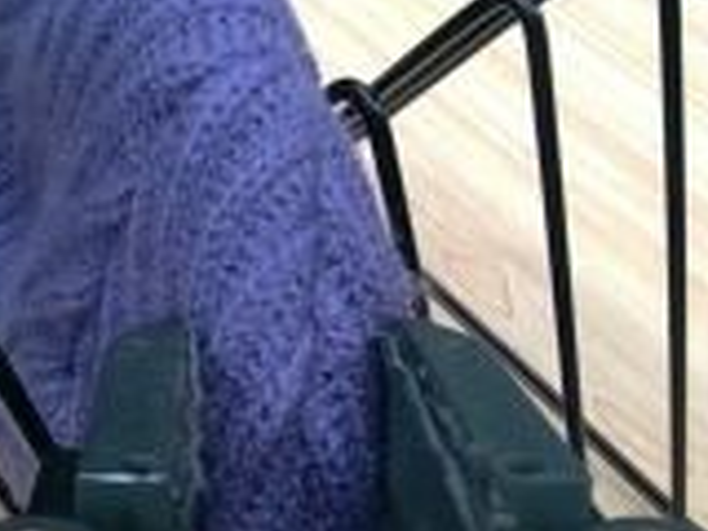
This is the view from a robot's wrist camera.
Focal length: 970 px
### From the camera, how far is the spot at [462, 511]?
7.8 cm.

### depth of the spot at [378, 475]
9.9 cm.

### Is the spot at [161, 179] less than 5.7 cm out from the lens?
No.

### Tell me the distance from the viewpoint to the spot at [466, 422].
8.3 cm.

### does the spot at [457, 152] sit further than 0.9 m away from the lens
No.

